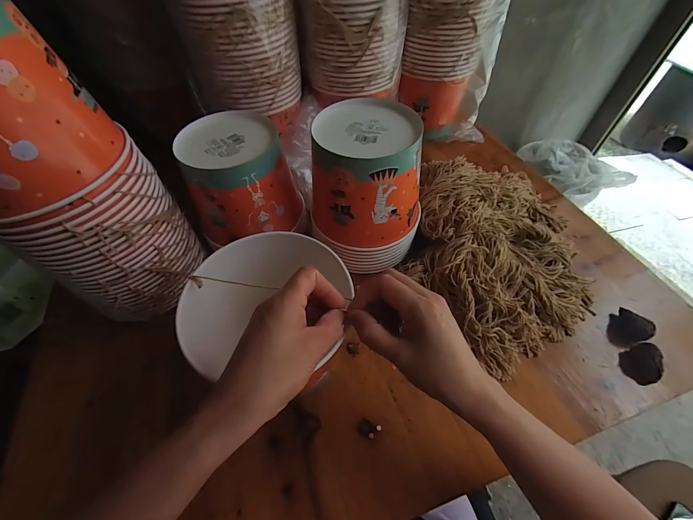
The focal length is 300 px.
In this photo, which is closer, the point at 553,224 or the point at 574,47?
the point at 553,224

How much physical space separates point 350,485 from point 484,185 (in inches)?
17.10

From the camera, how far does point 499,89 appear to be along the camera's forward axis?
100.0 cm

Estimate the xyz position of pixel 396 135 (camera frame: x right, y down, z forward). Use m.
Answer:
(0.058, -0.143, 0.349)

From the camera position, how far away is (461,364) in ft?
0.760

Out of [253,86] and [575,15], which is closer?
[253,86]

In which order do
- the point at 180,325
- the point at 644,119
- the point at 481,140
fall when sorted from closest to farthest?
1. the point at 180,325
2. the point at 481,140
3. the point at 644,119

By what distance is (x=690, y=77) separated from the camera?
1.579 meters

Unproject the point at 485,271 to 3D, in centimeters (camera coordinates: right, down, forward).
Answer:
(18.0, 1.5, 39.1)

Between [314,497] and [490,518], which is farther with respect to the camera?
[490,518]

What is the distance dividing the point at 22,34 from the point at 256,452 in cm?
41.2

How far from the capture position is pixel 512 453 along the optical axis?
235mm

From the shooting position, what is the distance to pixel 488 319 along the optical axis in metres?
0.360

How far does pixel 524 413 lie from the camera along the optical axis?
245 mm

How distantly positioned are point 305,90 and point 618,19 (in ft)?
3.451

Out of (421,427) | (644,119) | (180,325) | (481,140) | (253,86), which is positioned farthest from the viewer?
(644,119)

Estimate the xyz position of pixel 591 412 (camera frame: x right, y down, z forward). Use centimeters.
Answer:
(27.5, 17.1, 34.0)

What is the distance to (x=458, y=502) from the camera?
453 mm

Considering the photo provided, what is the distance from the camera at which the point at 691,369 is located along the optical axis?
0.367m

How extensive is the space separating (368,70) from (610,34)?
0.986 m

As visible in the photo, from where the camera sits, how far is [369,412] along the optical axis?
13.72 inches

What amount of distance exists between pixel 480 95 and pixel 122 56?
610mm

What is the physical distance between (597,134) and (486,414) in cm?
142.3
